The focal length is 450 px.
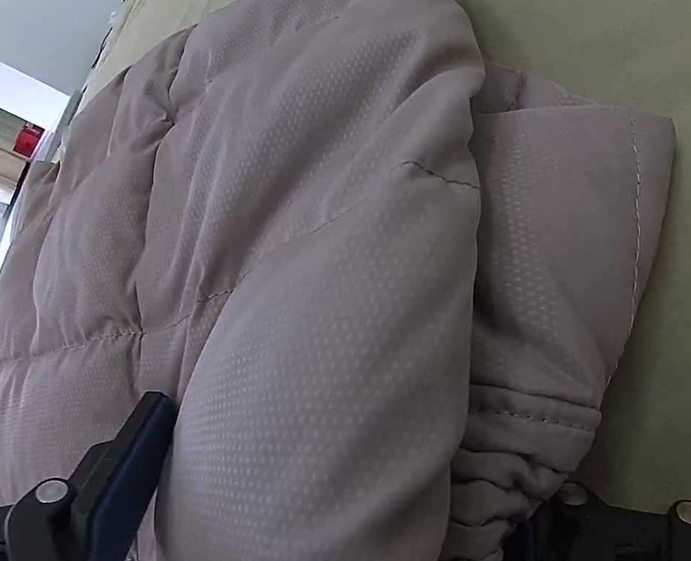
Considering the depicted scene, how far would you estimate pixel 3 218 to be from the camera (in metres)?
1.86

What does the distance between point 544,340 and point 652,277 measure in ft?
0.16

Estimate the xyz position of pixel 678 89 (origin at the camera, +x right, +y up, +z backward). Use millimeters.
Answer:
(101, 58, -101)

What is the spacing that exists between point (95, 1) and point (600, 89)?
1960 millimetres

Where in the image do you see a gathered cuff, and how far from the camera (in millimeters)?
(477,544), 69 millimeters

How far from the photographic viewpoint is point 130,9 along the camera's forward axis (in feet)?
3.23

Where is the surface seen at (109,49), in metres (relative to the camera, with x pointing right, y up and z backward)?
(-0.556, 0.563, -0.891)

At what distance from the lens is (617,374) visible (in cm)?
9.6

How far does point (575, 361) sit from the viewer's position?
0.08 metres

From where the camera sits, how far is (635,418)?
0.09m

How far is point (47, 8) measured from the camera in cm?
133.8

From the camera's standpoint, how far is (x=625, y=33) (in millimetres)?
117

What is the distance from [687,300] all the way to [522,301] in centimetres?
5.2

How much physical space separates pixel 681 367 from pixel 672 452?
2.0 centimetres

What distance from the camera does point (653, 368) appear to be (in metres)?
0.09
